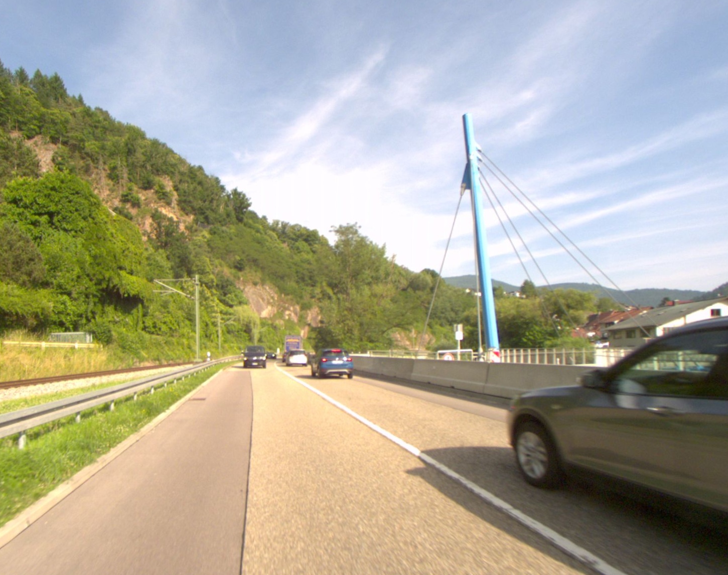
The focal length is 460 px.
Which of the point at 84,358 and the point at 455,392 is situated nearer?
the point at 455,392

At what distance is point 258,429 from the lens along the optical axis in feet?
29.3

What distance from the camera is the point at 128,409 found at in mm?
9932

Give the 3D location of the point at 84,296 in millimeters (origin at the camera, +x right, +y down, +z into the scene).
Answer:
(-24584, 434, 36309)

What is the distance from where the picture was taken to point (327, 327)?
55554 millimetres

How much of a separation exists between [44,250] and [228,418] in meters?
36.3

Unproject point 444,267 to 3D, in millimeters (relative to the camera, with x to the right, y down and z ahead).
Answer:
(4897, -1205, 33031)

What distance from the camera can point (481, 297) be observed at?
103 feet

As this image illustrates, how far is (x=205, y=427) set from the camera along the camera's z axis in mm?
9014

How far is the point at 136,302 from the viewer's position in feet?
160

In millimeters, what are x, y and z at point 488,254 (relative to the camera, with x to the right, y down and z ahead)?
(7251, -1882, 31851)

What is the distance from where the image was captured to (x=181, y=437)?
7870 millimetres

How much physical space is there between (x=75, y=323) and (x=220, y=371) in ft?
48.2

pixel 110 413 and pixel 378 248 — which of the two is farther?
pixel 378 248

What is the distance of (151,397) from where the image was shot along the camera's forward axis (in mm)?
12990

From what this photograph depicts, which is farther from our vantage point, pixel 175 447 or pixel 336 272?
pixel 336 272

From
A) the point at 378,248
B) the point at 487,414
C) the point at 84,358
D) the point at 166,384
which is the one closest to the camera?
the point at 487,414

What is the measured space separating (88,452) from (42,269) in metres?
31.1

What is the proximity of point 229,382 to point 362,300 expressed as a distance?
2594cm

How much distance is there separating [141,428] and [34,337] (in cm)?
2779

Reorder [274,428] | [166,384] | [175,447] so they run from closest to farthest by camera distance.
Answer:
[175,447] < [274,428] < [166,384]

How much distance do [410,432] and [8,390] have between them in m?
15.6

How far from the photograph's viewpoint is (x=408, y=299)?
163ft
